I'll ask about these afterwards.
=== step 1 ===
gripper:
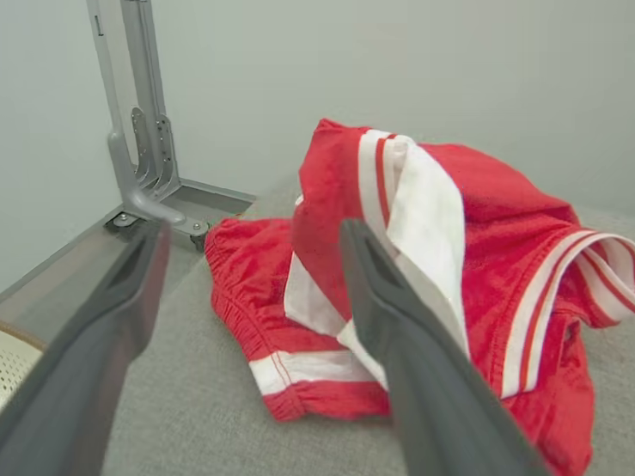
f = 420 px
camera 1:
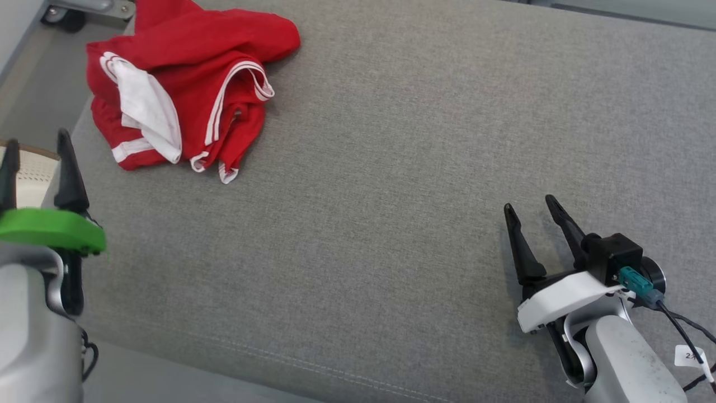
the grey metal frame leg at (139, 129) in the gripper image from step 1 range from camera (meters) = 0.838
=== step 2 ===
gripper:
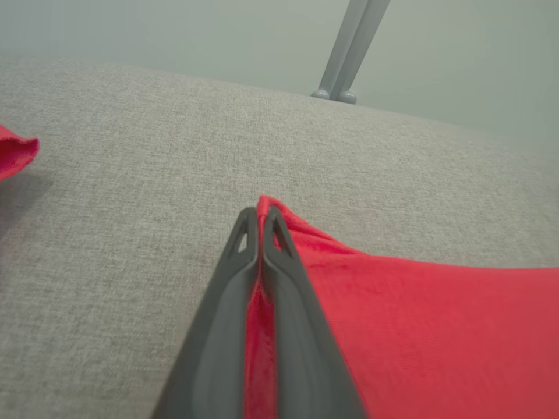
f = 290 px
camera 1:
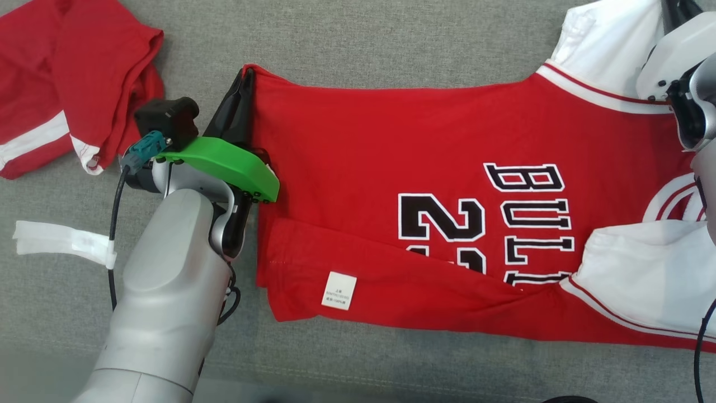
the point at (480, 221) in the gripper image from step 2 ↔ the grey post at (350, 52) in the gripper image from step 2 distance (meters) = 0.473
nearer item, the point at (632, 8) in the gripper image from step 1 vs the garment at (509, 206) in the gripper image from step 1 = garment at (509, 206) in the gripper image from step 1
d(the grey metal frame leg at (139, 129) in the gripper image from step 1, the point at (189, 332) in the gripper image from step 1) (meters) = 0.686
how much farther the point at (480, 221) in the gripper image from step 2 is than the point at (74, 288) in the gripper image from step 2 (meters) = 0.090
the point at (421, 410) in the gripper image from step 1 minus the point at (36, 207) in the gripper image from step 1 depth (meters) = -0.587
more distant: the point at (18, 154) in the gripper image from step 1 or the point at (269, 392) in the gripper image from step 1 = point at (18, 154) in the gripper image from step 1
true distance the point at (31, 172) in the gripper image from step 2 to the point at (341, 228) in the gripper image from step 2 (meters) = 0.167
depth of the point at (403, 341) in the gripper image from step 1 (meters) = 0.080
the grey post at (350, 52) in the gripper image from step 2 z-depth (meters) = 0.549
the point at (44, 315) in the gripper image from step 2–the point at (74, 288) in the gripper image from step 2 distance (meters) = 0.013
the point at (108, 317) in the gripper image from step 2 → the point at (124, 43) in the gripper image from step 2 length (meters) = 0.553
